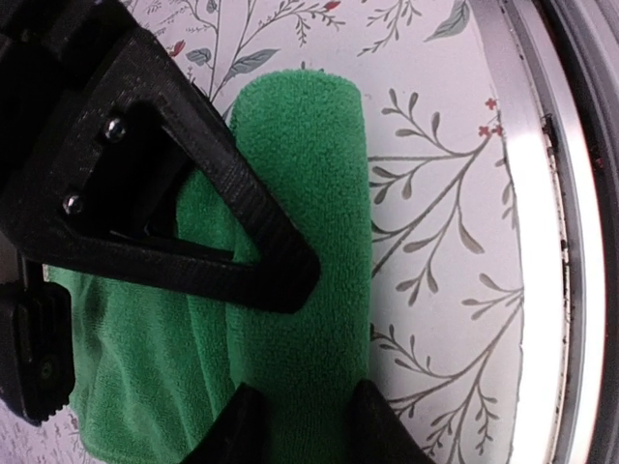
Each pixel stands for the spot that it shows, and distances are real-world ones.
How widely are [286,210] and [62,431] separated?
283 mm

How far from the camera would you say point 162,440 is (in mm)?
106

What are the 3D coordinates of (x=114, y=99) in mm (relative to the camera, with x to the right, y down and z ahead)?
(-45, -30, 64)

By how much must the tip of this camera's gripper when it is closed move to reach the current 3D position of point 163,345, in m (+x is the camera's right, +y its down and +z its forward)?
(-0.052, -0.009, 0.014)

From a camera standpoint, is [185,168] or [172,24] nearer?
[185,168]

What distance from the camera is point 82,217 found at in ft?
0.229

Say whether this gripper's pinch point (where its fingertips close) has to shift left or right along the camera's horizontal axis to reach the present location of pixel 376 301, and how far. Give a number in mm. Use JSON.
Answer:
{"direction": "right", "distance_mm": 22}

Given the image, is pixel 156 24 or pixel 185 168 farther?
pixel 156 24

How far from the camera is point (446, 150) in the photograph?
0.098 m

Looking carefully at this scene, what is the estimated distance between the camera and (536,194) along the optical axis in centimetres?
8.5

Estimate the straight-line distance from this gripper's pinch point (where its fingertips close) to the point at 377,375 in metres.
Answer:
0.023

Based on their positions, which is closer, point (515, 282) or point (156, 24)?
point (515, 282)

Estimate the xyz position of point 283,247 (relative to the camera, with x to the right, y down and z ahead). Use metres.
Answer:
(-0.006, 0.005, 0.079)

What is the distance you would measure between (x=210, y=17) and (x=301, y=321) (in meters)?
0.177

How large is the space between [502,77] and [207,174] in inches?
3.95

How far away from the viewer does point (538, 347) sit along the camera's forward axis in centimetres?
7.8

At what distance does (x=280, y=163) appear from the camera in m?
0.082

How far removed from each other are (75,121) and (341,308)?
8.1 cm

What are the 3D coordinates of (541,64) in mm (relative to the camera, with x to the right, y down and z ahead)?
(94, -66, 98)

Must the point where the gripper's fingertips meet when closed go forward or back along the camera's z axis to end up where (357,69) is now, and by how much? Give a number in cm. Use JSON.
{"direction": "forward", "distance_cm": 2.2}

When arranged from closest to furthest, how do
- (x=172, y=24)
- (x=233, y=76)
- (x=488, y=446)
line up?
(x=488, y=446)
(x=233, y=76)
(x=172, y=24)

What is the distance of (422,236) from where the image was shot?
98 mm

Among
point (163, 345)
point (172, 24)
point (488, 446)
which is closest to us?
point (488, 446)

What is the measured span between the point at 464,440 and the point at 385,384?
33 mm

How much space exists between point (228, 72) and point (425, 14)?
0.308 feet

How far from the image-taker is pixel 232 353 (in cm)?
8.7

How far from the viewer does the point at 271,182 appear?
82 millimetres
